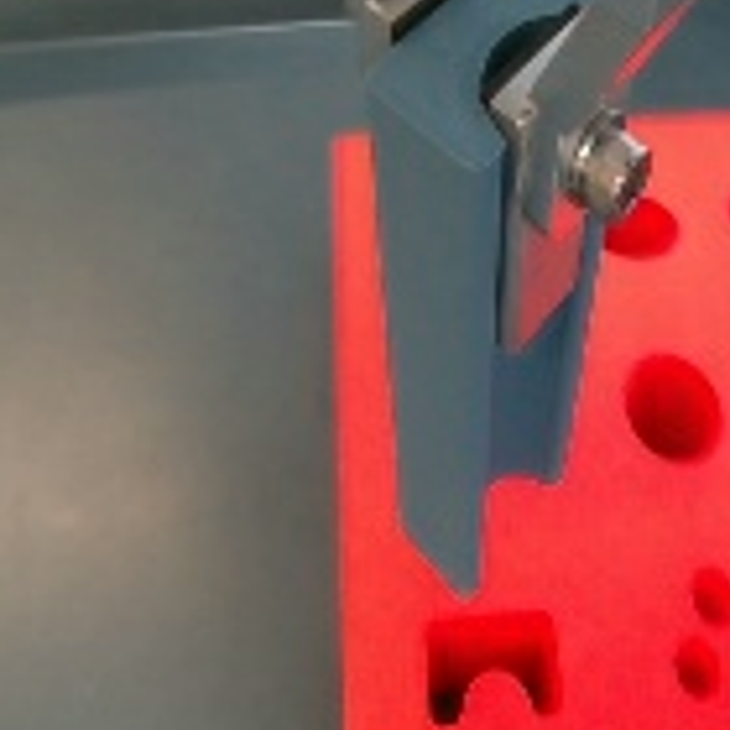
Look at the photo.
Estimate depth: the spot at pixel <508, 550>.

around 0.267 meters

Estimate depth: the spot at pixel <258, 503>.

around 0.337 meters

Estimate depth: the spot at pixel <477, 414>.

around 0.150 meters

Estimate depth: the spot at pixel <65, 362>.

around 0.373 meters

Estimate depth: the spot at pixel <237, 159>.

around 0.427 meters

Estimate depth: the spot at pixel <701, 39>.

around 0.457 meters

